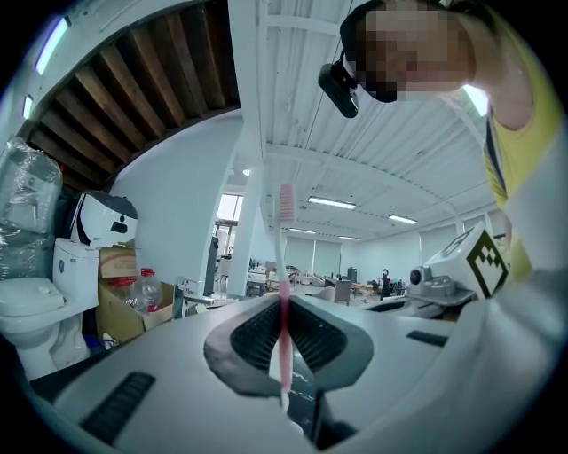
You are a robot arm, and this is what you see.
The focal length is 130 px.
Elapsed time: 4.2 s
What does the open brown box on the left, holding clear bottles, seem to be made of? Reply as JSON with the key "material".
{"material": "cardboard"}

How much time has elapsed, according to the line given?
4.2 s

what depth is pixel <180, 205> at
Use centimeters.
106

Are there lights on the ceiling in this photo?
Yes, there are lights on the ceiling.

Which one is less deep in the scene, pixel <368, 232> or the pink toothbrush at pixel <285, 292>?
pink toothbrush at pixel <285, 292>

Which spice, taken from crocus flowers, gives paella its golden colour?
Saffron

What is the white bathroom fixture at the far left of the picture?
A toilet

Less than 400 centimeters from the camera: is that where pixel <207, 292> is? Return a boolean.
True

